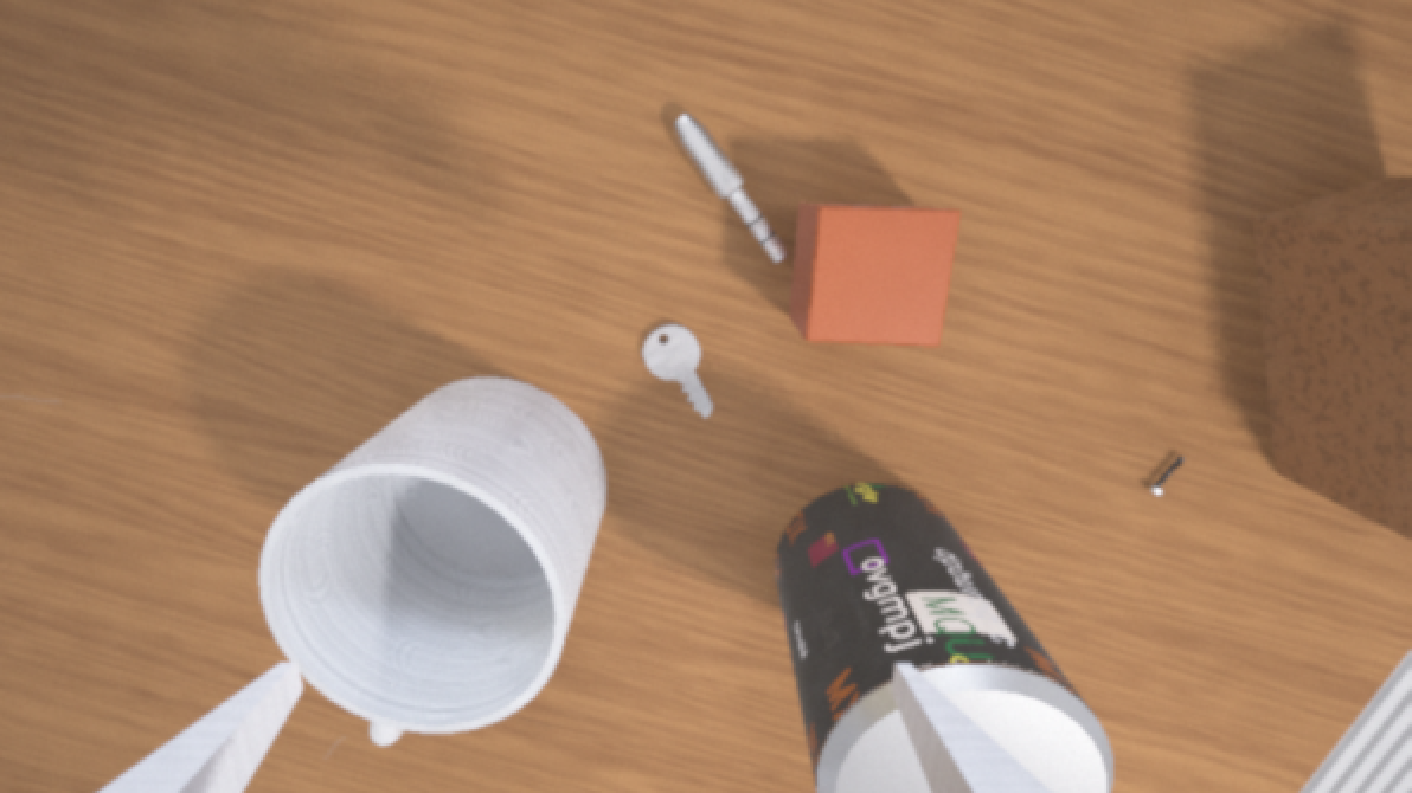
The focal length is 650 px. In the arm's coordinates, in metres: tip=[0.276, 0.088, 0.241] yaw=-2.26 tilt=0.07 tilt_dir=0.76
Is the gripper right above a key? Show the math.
Key: at (678, 363)
Where the gripper would land: (653, 408)
Offset right in the image ≈ 0.010 m
Offset up in the image ≈ 0.020 m
Image right, in the arm's axes = (cos(yaw), sin(yaw)) = (cos(-2.26), sin(-2.26)) = (-0.636, -0.772)
Image up, in the arm's axes = (-sin(yaw), cos(yaw)) = (0.772, -0.636)
Move = offset right × image right + offset up × image up = 0.010 × (-0.636, -0.772) + 0.020 × (0.772, -0.636) = (0.009, -0.020) m
Target = tip + move = (0.276, 0.088) + (0.009, -0.020) = (0.285, 0.068) m
Distance to move = √(0.009² + (-0.020)²) = 0.022 m
Lined up (within 0.02 m)? 0.022 ≥ 0.02, so no
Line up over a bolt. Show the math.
Bolt: at (1166, 474)
Where the gripper would land: (653, 408)
Offset right in the image ≈ 0.196 m
Offset up in the image ≈ -0.019 m
Image right, in the arm's axes = (cos(yaw), sin(yaw)) = (cos(-2.26), sin(-2.26)) = (-0.636, -0.772)
Image up, in the arm's axes = (-sin(yaw), cos(yaw)) = (0.772, -0.636)
Move = offset right × image right + offset up × image up = 0.196 × (-0.636, -0.772) + (-0.019) × (0.772, -0.636) = (-0.139, -0.139) m
Target = tip + move = (0.276, 0.088) + (-0.139, -0.139) = (0.137, -0.051) m
Distance to move = √((-0.139)² + (-0.139)²) = 0.197 m
Already lined up (within 0.02 m)? 0.197 ≥ 0.02, so no
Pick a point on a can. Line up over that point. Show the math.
Can: at (944, 621)
Where the gripper would land: (653, 408)
Offset right in the image ≈ 0.085 m
Offset up in the image ≈ -0.027 m
Image right, in the arm's axes = (cos(yaw), sin(yaw)) = (cos(-2.26), sin(-2.26)) = (-0.636, -0.772)
Image up, in the arm's axes = (-sin(yaw), cos(yaw)) = (0.772, -0.636)
Move = offset right × image right + offset up × image up = 0.085 × (-0.636, -0.772) + (-0.027) × (0.772, -0.636) = (-0.075, -0.048) m
Target = tip + move = (0.276, 0.088) + (-0.075, -0.048) = (0.201, 0.040) m
Distance to move = √((-0.075)² + (-0.048)²) = 0.089 m
Already lined up (within 0.02 m)? 0.089 ≥ 0.02, so no
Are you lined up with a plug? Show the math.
Plug: at (726, 181)
Where the gripper would land: (653, 408)
Offset right in the image ≈ 0.025 m
Offset up in the image ≈ 0.086 m
Image right, in the arm's axes = (cos(yaw), sin(yaw)) = (cos(-2.26), sin(-2.26)) = (-0.636, -0.772)
Image up, in the arm's axes = (-sin(yaw), cos(yaw)) = (0.772, -0.636)
Move = offset right × image right + offset up × image up = 0.025 × (-0.636, -0.772) + 0.086 × (0.772, -0.636) = (0.050, -0.074) m
Target = tip + move = (0.276, 0.088) + (0.050, -0.074) = (0.326, 0.014) m
Distance to move = √(0.050² + (-0.074)²) = 0.089 m
Lined up (within 0.02 m)? 0.089 ≥ 0.02, so no
